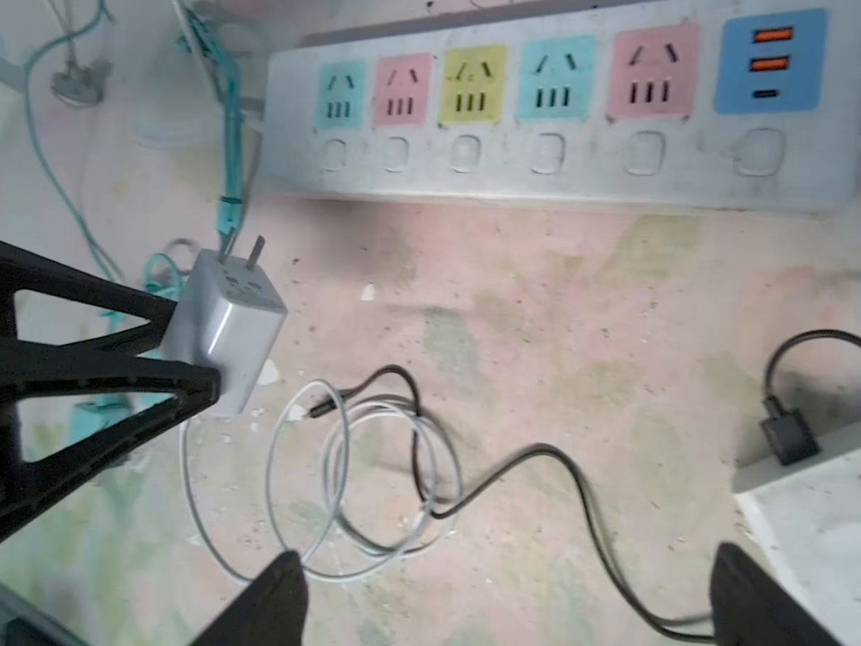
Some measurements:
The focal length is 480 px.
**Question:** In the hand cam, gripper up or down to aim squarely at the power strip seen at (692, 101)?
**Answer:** up

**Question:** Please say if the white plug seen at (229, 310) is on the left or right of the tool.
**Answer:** left

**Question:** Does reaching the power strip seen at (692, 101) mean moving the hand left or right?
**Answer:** right

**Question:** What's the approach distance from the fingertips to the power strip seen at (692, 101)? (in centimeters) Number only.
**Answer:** 13.9

